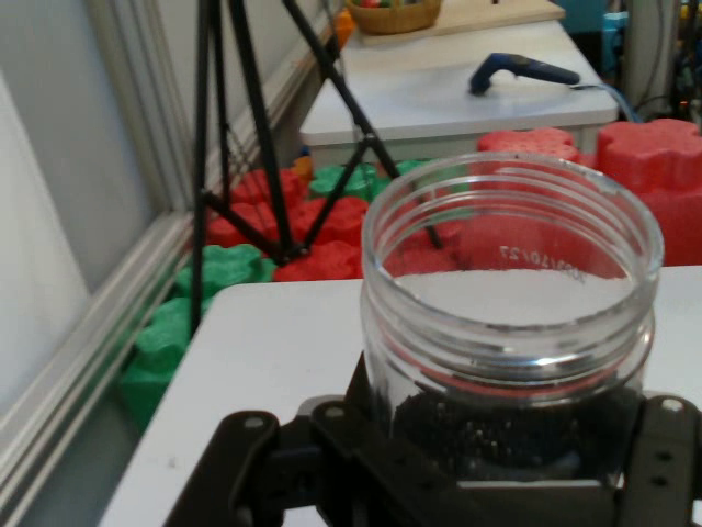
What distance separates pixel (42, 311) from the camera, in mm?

824 mm

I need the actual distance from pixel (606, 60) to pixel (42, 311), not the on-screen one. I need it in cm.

203.3 cm

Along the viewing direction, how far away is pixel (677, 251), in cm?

81.3 cm

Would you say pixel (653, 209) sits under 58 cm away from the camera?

No

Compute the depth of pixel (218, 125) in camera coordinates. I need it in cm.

102.9 cm

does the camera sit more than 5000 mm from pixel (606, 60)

No

